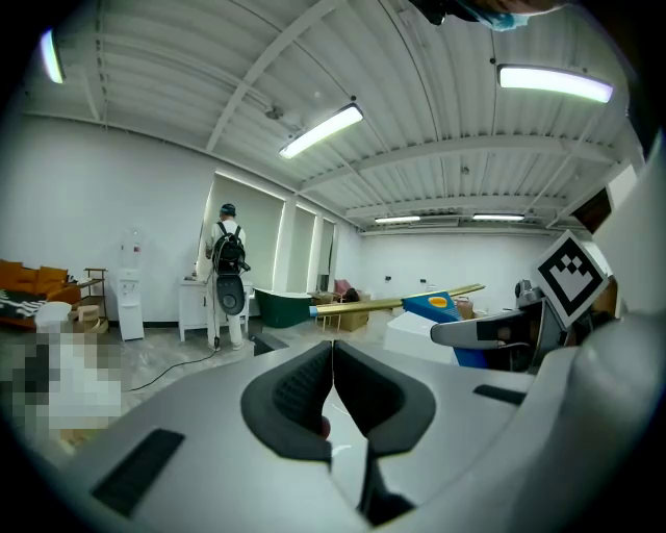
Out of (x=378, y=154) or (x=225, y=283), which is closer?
(x=225, y=283)

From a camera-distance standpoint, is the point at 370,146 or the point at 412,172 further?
the point at 412,172

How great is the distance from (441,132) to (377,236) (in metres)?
4.349

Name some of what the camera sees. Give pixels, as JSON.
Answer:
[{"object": "squeegee", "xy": [409, 302]}]

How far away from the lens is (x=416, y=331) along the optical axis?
1673 mm

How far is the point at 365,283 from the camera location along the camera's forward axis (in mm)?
5874

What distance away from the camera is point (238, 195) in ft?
8.919

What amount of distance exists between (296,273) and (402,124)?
371.5 centimetres

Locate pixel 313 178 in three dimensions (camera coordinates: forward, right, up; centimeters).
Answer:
(320.6, -43.0, 187.7)

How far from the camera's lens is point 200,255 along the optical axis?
2.217 meters

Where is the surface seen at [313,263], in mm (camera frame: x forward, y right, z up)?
(4410, -552, -9)

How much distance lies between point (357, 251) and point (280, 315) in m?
3.959

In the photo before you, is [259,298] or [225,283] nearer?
[225,283]

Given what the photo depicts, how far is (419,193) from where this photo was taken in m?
3.270

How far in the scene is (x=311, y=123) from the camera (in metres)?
1.724

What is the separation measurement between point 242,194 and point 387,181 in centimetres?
302.6

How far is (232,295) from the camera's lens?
1.633 meters

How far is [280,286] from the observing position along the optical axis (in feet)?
11.665
